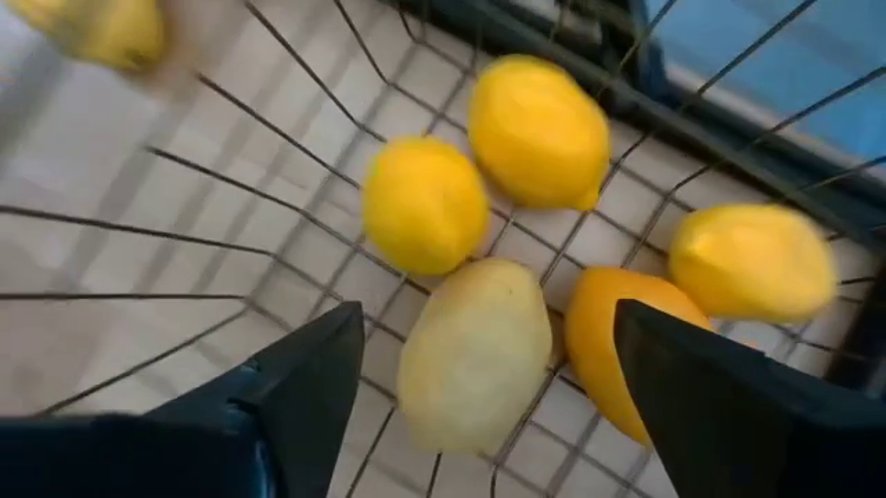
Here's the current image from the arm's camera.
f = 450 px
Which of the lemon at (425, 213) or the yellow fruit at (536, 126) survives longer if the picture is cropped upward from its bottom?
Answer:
The yellow fruit
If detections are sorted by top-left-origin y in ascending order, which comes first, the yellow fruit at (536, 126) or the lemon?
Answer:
The yellow fruit
